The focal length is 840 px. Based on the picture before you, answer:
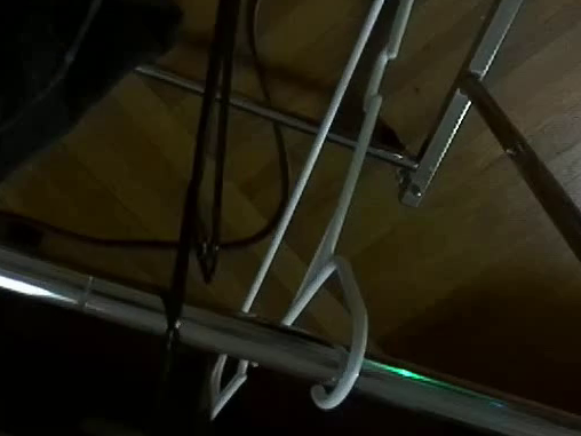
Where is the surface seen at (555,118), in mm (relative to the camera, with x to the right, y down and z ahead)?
(390, -145, 1264)

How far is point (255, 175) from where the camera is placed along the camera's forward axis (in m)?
1.26

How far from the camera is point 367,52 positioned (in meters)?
1.21

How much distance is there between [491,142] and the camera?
4.161 ft

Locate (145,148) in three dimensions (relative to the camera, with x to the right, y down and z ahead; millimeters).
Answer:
(-211, -100, 1228)

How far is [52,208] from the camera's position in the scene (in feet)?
4.14

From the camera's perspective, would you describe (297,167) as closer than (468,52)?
No

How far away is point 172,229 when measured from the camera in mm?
1288

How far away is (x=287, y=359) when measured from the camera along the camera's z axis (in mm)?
392

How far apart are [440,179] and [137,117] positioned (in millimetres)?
460

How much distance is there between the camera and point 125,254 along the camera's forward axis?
1.30m

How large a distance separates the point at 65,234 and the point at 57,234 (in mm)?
13

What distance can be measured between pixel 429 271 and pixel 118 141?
52.9cm

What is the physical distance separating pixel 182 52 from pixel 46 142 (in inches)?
14.50

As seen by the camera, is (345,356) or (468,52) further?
(468,52)

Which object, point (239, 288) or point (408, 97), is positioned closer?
point (408, 97)

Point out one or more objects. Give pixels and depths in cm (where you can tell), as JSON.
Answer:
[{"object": "thin dark hanger", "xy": [196, 177]}, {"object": "bottom railing", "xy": [76, 290], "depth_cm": 36.7}]

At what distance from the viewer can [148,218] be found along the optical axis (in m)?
1.28
